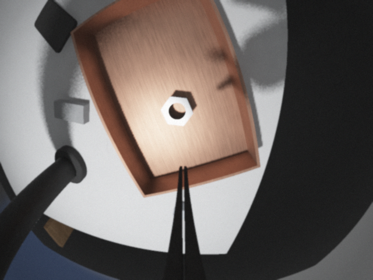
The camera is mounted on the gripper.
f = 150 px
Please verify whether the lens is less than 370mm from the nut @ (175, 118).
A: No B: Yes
B
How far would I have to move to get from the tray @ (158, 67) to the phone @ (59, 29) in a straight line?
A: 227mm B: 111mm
A
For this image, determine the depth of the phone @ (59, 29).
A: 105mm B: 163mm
B
